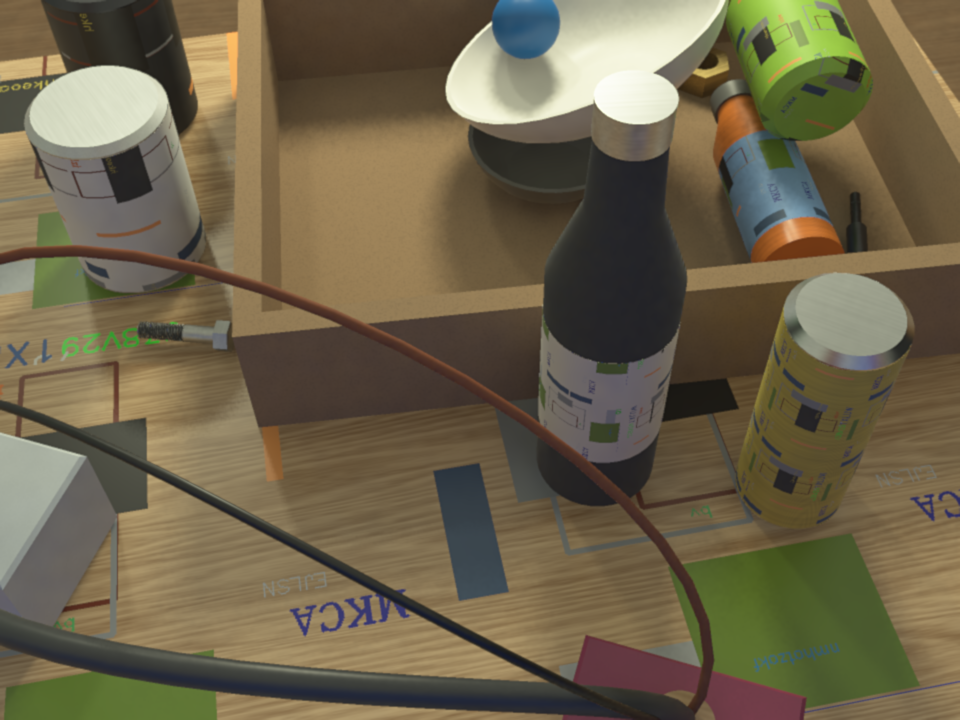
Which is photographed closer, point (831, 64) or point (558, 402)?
point (558, 402)

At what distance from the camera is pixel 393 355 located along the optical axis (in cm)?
57.1

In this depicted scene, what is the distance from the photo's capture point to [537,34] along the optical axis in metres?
0.696

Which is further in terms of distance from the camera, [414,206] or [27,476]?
[414,206]

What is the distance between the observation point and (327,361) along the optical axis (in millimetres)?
568

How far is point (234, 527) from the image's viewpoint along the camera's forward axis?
567 millimetres

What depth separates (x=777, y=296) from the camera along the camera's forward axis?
1.872ft

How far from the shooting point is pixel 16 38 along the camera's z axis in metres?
2.241

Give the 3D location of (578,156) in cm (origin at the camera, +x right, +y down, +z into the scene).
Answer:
(6.2, -12.8, 72.2)

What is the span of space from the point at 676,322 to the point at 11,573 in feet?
0.993

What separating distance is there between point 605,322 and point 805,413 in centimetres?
10.0

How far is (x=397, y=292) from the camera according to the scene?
0.658 metres

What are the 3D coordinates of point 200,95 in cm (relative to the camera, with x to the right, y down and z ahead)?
(-18.9, -17.9, 77.6)

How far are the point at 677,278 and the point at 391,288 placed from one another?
0.769ft

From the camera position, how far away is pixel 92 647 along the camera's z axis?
1.236 feet

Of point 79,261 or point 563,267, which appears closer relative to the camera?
point 563,267

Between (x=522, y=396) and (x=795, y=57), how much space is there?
0.777 ft
